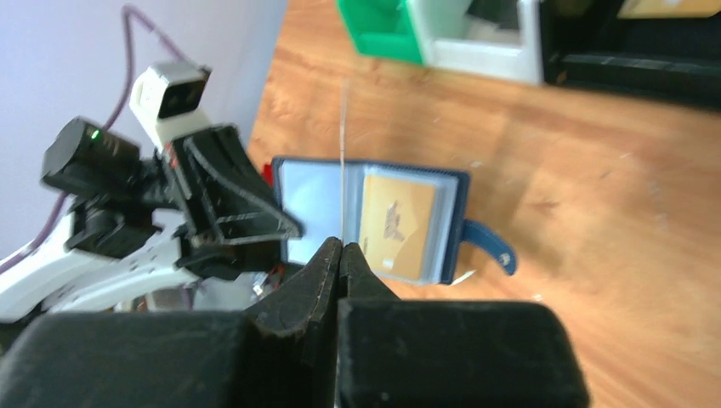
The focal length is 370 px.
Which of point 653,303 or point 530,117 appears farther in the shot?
point 530,117

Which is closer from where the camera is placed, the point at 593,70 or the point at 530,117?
the point at 593,70

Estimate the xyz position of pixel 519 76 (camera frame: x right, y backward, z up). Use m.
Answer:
(0.125, -0.277, 0.096)

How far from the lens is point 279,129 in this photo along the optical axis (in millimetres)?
655

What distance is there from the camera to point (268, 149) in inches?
26.78

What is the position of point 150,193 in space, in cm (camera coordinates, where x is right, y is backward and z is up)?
(-20.1, -35.3, 0.8)

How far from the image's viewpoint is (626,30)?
25.0 cm

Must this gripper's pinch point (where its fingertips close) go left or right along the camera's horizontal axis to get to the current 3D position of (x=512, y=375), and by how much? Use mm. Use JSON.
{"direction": "right", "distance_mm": 19}

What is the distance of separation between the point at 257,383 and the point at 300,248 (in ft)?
0.935

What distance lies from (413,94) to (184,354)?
1.330 ft

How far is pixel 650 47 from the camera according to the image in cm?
23.9

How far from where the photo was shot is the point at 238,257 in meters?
0.522

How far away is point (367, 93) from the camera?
46.9cm

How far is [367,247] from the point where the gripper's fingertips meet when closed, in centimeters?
16.2

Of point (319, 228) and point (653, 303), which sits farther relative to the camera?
point (319, 228)

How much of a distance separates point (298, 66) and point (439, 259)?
46.2 centimetres

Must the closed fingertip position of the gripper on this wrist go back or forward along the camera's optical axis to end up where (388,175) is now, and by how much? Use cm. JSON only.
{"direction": "forward", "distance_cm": 13.3}

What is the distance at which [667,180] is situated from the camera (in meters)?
0.229

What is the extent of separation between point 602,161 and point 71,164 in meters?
0.420

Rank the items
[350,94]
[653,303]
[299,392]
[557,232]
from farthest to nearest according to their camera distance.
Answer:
[350,94], [557,232], [653,303], [299,392]

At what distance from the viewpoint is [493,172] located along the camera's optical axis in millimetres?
322

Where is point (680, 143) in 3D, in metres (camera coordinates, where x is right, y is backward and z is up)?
(0.202, -0.226, 0.037)

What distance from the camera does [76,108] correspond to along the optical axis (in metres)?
0.616

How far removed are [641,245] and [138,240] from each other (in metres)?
0.450

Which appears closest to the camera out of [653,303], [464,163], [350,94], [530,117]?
[653,303]

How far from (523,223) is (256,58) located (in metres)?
0.631

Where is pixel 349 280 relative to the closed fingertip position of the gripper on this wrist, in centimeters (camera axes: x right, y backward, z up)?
(0.4, 5.2, -0.3)
